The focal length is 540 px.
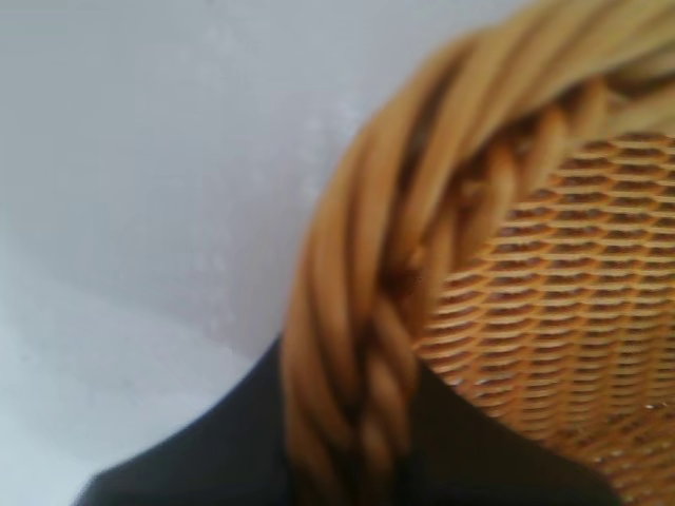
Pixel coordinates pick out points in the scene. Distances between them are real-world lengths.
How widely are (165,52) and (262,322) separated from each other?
88mm

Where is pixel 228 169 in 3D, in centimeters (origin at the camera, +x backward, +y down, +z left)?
(-15.9, -2.0, 3.4)

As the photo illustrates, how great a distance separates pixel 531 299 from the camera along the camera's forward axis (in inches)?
6.97

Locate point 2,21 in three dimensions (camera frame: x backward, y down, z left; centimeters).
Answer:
(-13.1, -5.2, 8.1)

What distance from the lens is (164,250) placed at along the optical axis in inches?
6.41

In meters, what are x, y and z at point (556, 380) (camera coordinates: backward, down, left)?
(-0.189, 0.049, -0.073)

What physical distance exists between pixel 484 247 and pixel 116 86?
11.2 centimetres

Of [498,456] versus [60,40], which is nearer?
[498,456]

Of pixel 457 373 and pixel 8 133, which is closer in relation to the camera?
pixel 8 133

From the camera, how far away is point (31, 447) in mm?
175

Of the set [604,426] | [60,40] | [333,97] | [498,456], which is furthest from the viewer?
[604,426]

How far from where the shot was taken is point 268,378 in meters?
0.089

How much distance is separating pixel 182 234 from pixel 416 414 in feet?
0.351

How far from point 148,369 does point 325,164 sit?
87 millimetres

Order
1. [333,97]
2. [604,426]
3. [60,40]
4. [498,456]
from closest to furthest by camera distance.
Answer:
1. [498,456]
2. [60,40]
3. [333,97]
4. [604,426]

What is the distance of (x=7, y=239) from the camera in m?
0.150

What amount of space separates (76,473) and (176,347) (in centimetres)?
5.6

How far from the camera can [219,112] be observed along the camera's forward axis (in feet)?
0.501

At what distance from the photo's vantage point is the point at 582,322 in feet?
0.604

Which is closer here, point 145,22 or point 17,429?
point 145,22

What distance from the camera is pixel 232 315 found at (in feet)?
0.582

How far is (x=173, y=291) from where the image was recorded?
16.9 cm

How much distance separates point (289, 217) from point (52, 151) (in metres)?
0.067
